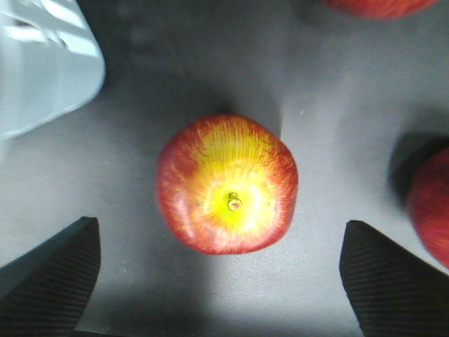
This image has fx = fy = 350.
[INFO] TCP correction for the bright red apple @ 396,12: Right: 7cm, up: 8cm.
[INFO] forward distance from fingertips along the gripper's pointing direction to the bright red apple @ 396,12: 6cm.
